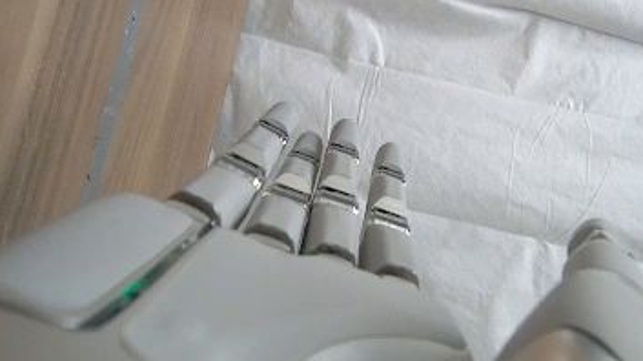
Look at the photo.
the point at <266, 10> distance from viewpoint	0.56 metres.
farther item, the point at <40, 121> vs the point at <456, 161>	The point at <456, 161>.
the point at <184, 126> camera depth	0.46 metres.
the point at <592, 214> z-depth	0.54 metres.
